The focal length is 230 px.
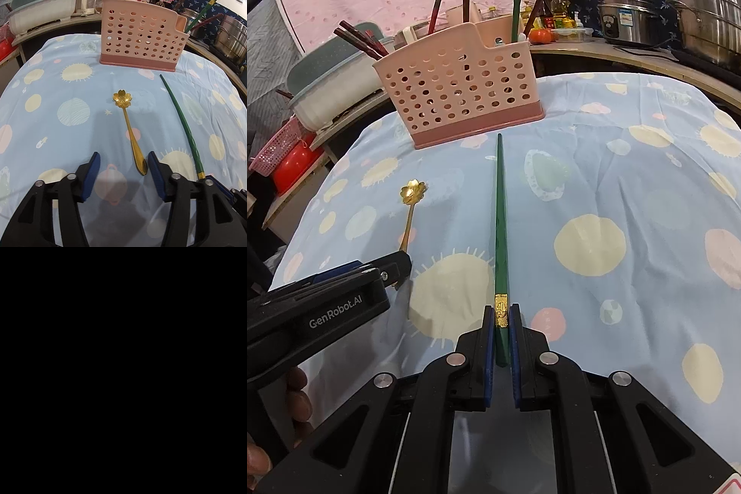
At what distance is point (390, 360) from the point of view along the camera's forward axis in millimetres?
129

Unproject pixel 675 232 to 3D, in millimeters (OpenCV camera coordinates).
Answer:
(123, -12, 126)

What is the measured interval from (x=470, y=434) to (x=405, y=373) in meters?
0.054

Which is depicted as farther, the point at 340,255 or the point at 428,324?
the point at 340,255

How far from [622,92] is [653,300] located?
0.318 meters

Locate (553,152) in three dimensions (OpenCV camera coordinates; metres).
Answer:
(0.057, -0.092, 0.210)

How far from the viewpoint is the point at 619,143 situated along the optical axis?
0.634ft

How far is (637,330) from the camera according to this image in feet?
0.336

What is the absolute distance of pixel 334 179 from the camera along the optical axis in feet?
1.155

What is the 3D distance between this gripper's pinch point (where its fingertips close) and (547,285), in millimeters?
32

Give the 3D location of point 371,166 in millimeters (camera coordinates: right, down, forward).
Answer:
(-193, -127, 320)

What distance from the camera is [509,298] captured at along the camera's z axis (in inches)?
5.35

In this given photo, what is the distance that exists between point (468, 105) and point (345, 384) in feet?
1.012

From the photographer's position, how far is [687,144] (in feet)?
0.551

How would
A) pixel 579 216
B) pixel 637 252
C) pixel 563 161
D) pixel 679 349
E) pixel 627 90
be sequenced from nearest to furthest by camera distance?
pixel 679 349
pixel 637 252
pixel 579 216
pixel 563 161
pixel 627 90

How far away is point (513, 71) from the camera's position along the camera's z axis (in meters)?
0.217

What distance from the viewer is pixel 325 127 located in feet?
1.852

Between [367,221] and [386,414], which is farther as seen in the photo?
[367,221]

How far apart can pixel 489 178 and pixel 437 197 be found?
5.2 centimetres

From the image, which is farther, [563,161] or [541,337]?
[563,161]

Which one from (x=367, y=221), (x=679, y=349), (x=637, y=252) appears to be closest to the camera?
(x=679, y=349)

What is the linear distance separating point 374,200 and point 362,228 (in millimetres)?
44

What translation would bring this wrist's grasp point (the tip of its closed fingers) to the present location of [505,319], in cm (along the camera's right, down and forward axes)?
(0.0, -0.3, -0.7)

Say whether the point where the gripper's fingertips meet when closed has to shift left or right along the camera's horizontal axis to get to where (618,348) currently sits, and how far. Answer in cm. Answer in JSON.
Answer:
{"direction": "right", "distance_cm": 5.8}

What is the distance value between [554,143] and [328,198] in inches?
13.84

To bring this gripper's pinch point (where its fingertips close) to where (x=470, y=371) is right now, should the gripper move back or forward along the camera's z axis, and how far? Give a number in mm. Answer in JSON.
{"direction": "back", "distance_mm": 54}

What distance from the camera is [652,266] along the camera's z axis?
119mm
